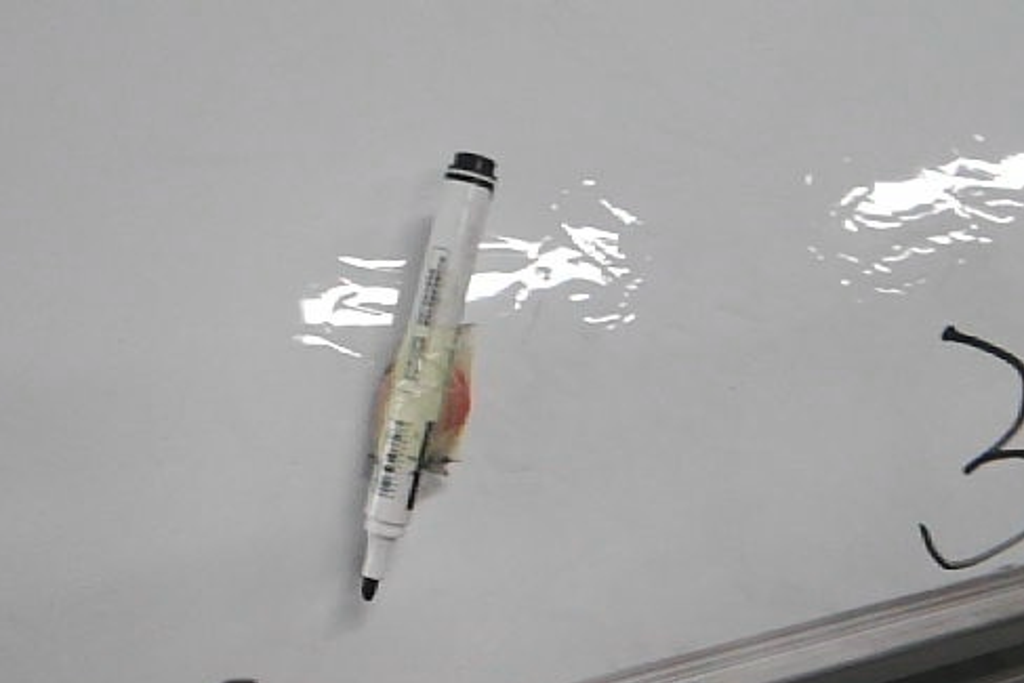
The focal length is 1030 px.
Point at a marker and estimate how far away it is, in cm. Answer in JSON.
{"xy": [421, 368], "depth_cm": 31.0}
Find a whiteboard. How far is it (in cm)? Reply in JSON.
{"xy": [114, 236], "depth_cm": 30.7}
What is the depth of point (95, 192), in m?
0.305
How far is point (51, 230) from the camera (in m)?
0.304
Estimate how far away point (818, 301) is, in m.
0.359
